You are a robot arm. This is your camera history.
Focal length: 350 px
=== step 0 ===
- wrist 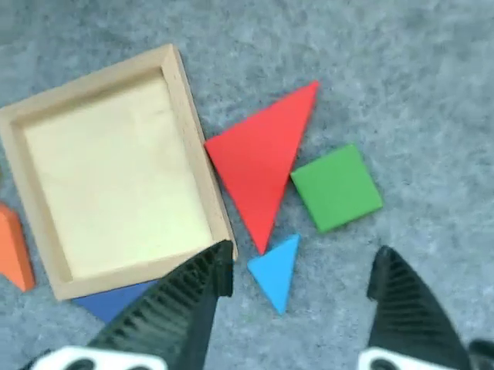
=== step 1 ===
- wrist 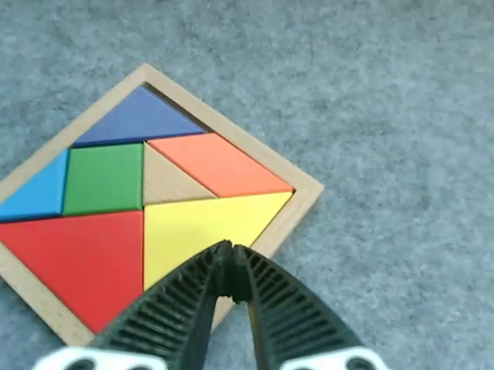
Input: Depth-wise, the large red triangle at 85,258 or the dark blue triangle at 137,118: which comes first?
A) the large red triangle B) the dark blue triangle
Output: A) the large red triangle
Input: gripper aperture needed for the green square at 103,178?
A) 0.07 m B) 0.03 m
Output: B) 0.03 m
